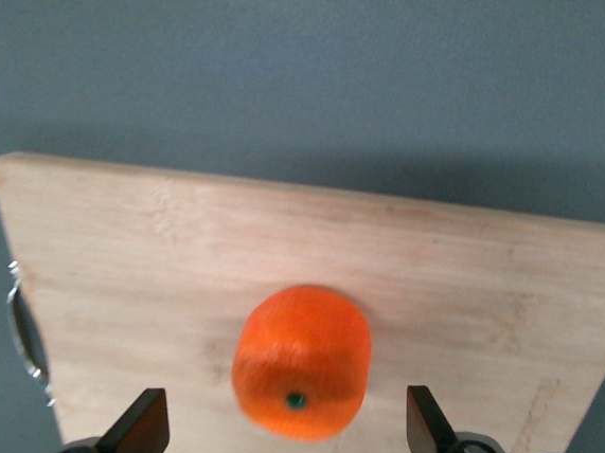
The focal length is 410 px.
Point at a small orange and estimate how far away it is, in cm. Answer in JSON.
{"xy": [301, 365], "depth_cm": 17.3}
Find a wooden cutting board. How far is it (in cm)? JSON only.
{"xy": [505, 311], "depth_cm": 20.7}
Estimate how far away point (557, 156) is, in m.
0.185
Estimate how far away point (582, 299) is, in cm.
19.9
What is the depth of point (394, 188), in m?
0.200
